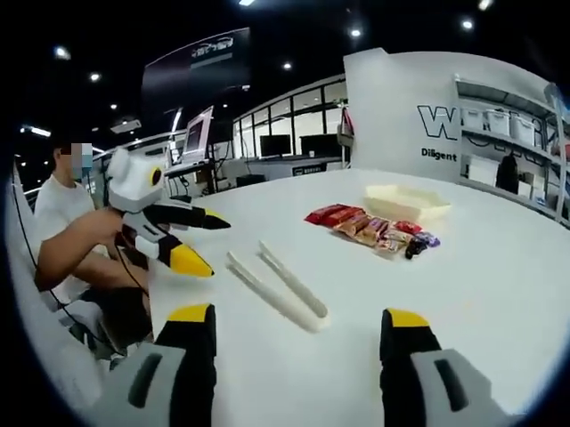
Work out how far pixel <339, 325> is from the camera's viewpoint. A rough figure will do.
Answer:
13 cm
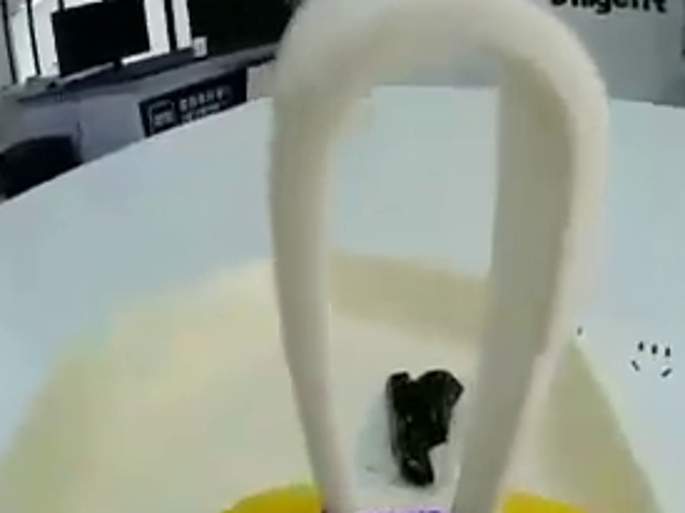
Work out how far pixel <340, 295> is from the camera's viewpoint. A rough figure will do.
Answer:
25 cm
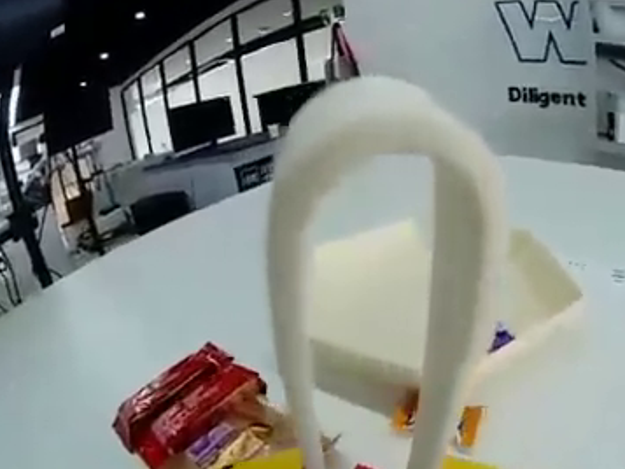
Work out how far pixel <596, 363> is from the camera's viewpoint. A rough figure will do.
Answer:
17 cm
